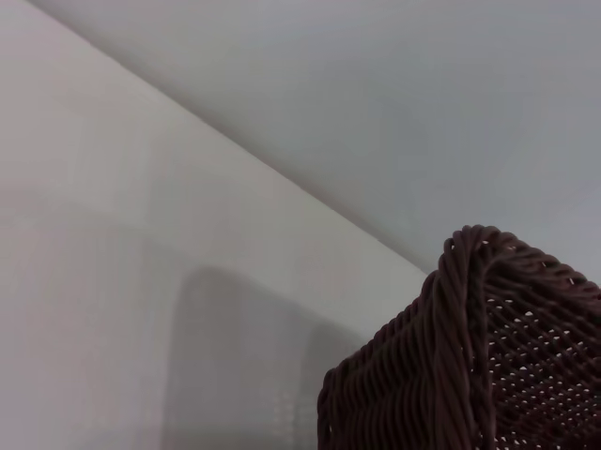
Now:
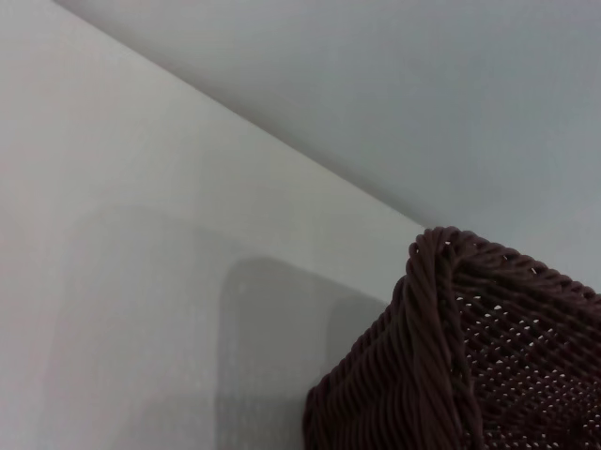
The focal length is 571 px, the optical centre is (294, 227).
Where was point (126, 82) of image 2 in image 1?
[133, 110]
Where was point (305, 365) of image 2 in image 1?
[286, 362]
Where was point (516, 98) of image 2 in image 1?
[468, 138]
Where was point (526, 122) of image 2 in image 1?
[475, 158]
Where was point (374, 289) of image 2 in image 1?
[343, 300]
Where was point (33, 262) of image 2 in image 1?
[62, 262]
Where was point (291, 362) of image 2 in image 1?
[274, 359]
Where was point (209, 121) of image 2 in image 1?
[203, 146]
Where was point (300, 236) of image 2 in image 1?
[281, 251]
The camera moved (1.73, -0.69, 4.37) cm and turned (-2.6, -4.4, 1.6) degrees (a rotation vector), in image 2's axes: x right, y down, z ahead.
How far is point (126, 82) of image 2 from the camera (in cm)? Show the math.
In image 1: (133, 110)
Lens distortion: small
Corrected for the turn = (133, 110) rotated by (2.6, 4.4, -1.6) degrees = (175, 89)
Disparity in x = 175 − 126 = 49 px
Pixels from centre = 175 − 294 = -119 px
Depth = (focal length × move right − pixels from centre × move ahead) / disparity = (571 × 1.73 − (-119) × 4.37) / 49 = (987.83 − (-520.03)) / 49 = 1507.86 / 49 = 30.8 cm
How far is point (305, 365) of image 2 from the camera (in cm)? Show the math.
In image 1: (286, 362)
Lens distortion: small
Corrected for the turn = (286, 362) rotated by (2.6, 4.4, -1.6) degrees = (333, 335)
Disparity in y = 335 − 365 = -30 px
Pixels from centre = 335 − 227 = 108 px
Depth = (focal length × move down − pixels from centre × move ahead) / disparity = (571 × (-0.69) − 108 × 4.37) / (-30) = (-393.99 − 471.96) / (-30) = -865.95 / (-30) = 28.9 cm
